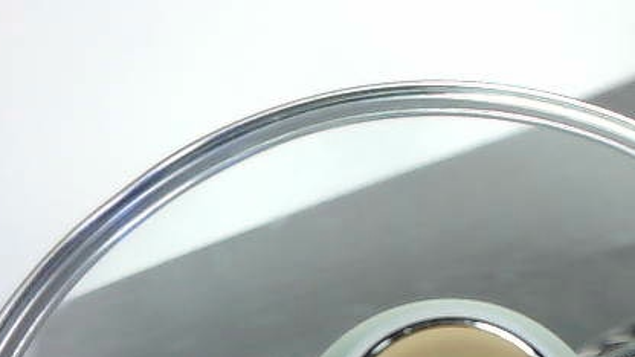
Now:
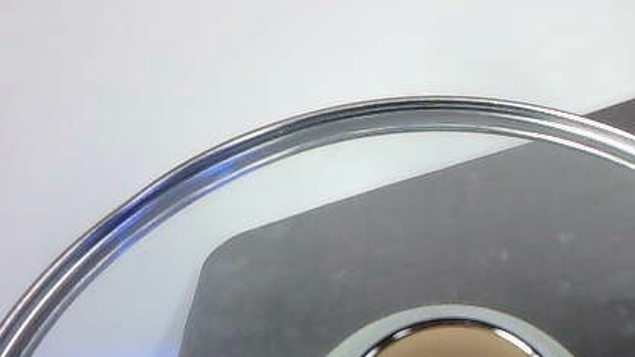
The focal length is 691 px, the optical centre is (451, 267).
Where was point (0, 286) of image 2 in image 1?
out of view
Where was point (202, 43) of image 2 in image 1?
out of view
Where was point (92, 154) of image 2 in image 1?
out of view
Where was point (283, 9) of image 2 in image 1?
[93, 60]
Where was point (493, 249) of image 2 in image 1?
[351, 304]
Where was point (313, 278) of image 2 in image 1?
[154, 350]
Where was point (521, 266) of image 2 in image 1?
hidden
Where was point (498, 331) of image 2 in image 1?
moved
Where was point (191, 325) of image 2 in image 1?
out of view
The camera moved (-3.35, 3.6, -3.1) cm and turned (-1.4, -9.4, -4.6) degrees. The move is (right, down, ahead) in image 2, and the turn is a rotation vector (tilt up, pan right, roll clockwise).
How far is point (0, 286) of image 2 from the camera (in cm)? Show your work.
In image 1: out of view, so can't triangulate
Estimated depth ≈ 88.8 cm
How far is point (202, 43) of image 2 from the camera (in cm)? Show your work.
In image 1: out of view, so can't triangulate
Estimated depth ≈ 73.4 cm
